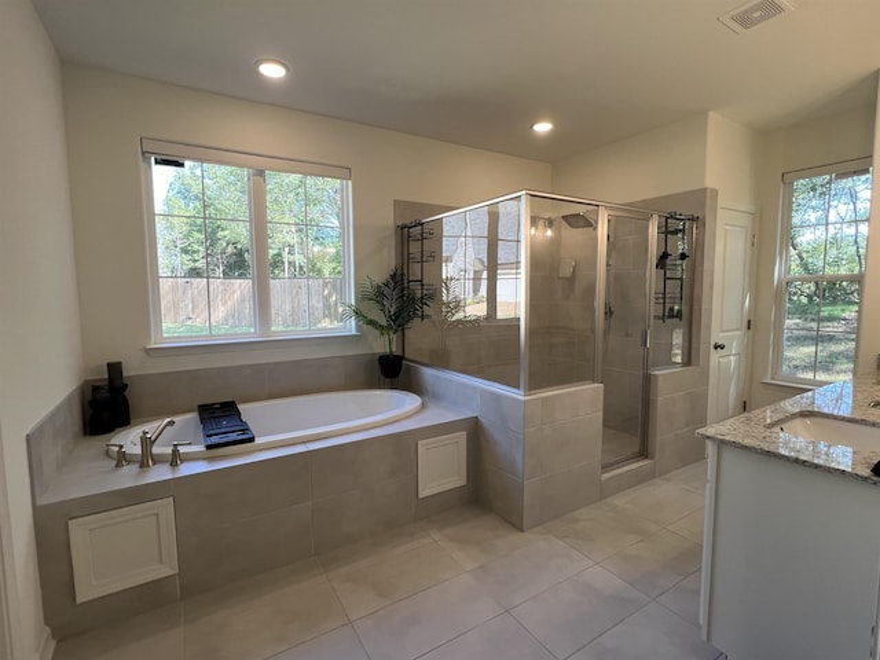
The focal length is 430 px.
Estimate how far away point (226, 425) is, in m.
2.414
